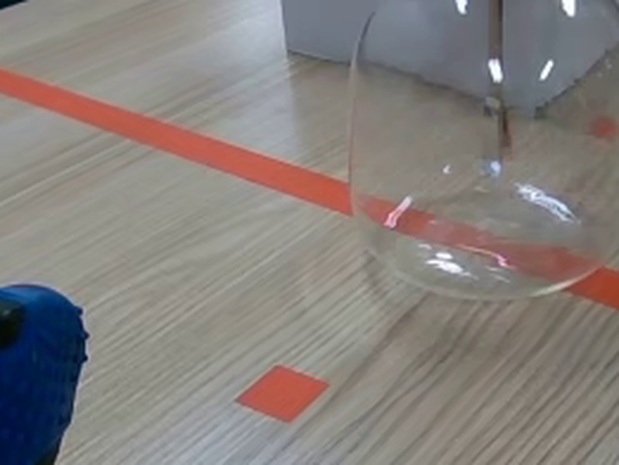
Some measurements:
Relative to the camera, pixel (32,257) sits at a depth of 349 millimeters.
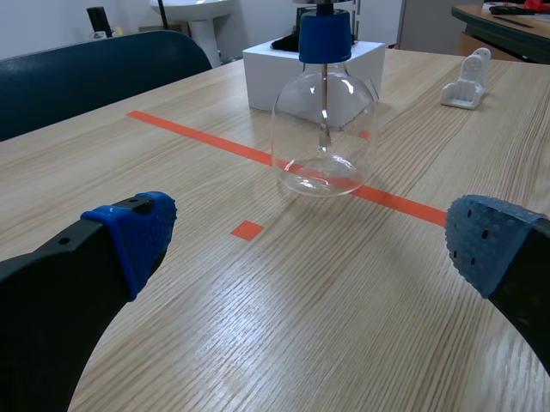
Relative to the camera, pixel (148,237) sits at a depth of 97 millimeters.
